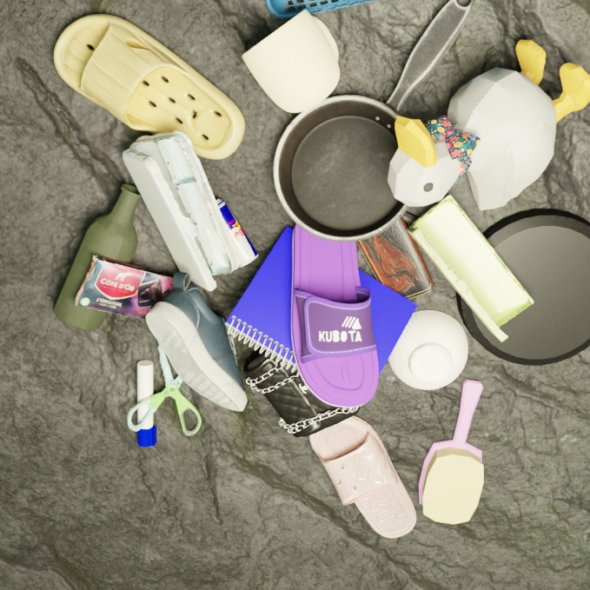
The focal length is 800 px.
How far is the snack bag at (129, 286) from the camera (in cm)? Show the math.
Edge pixels: (85, 274), (165, 296)
Real size across the line of sight ≈ 11.3 cm
Size in pixels = sqrt((165 - 85)^2 + (296 - 274)^2) = 83 px
Distance = focal length * real size / size in pixels = 800 * 11.3 / 83 = 108.9 cm
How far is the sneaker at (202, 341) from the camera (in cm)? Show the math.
Edge pixels: (165, 298), (244, 409)
Real size across the line of sight ≈ 19.1 cm
Size in pixels = sqrt((244 - 165)^2 + (409 - 298)^2) = 136 px
Distance = focal length * real size / size in pixels = 800 * 19.1 / 136 = 112.4 cm
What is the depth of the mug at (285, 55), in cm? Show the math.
Edge pixels: (260, 87), (332, 35)
Real size across the line of sight ≈ 11.0 cm
Size in pixels = sqrt((332 - 260)^2 + (87 - 35)^2) = 89 px
Distance = focal length * real size / size in pixels = 800 * 11.0 / 89 = 98.9 cm
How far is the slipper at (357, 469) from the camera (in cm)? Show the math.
Edge pixels: (336, 423), (400, 537)
Real size across the line of sight ≈ 19.6 cm
Size in pixels = sqrt((400 - 336)^2 + (537 - 423)^2) = 131 px
Distance = focal length * real size / size in pixels = 800 * 19.6 / 131 = 119.7 cm
